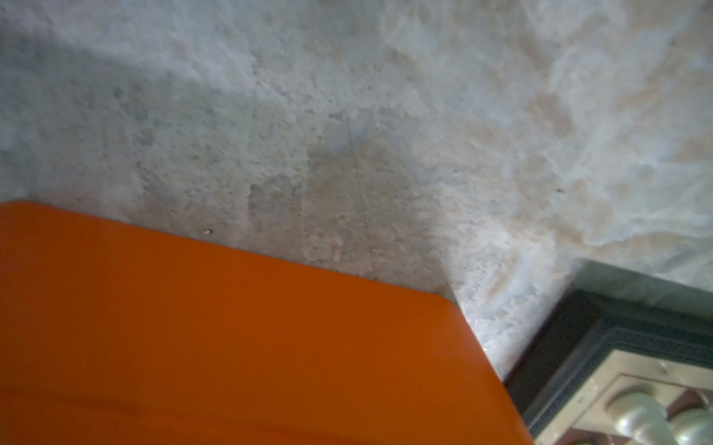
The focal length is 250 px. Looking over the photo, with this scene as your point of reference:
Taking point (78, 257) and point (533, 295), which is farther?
point (533, 295)

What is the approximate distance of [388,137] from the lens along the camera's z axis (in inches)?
2.99

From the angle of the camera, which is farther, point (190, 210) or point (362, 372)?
point (190, 210)

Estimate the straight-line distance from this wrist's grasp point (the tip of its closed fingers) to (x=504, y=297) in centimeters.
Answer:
6.6

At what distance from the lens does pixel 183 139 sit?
76 millimetres

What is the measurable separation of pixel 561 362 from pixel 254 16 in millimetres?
148

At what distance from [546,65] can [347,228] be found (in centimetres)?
7.2

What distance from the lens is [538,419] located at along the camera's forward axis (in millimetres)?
103

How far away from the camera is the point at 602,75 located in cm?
7.0

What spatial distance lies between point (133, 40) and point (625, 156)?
146 millimetres

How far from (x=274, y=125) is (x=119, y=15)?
44 millimetres

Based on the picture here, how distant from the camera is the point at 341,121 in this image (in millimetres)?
74

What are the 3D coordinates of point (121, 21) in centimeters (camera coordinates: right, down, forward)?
(-5.9, -5.0, 6.5)

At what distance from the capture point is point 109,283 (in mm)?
63

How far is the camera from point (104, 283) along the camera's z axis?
6.3 centimetres

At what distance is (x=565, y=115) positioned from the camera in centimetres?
7.4

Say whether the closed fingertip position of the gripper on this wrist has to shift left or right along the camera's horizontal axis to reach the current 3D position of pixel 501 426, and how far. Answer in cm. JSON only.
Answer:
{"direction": "right", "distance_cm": 3.6}

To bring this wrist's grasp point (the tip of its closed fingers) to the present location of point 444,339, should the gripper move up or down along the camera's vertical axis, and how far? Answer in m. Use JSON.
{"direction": "up", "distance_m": 0.019}

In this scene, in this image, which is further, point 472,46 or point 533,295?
point 533,295

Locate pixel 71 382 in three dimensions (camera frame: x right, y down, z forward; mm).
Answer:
(-49, 25, 44)

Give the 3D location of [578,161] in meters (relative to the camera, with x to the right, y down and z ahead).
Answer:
(0.072, -0.020, 0.079)

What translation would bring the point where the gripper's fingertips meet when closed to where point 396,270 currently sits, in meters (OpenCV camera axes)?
(0.017, -0.036, 0.000)

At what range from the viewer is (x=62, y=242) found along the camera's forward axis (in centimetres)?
7.1

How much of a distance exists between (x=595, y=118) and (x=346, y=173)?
7.5cm

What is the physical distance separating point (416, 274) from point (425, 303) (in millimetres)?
10
